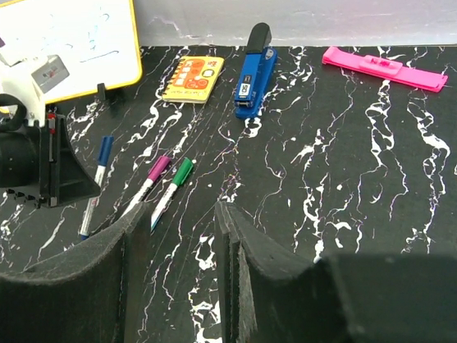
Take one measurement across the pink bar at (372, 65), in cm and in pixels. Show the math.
Actual span ≈ 15.7 cm
Edge pixels: (324, 53), (443, 84)
Span in the image = sqrt((443 - 324)^2 + (84 - 53)^2) = 123 px
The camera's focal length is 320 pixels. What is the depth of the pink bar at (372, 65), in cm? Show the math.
Distance = focal length * actual span / span in the image = 320 * 15.7 / 123 = 40.8 cm
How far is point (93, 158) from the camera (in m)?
0.51
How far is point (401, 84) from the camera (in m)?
0.42
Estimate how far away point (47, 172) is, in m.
0.32
